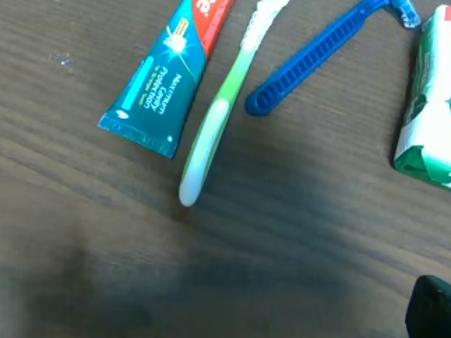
Q: State whether the fingertips appear to the right or left of the red-and-teal toothpaste tube in the image.
A: Right.
Q: Would the fingertips move past the red-and-teal toothpaste tube with the gripper advancing 80 mm? Return a boolean.
A: False
